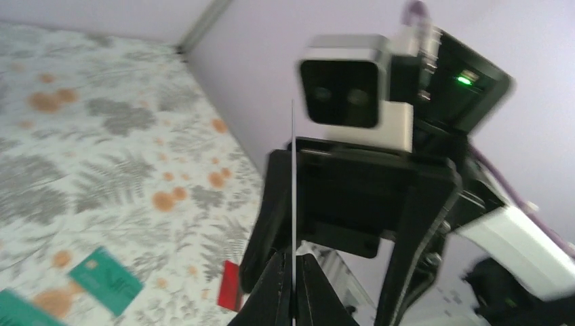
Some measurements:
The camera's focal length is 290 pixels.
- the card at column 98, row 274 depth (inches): 15.4
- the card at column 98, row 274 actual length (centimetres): 8.5
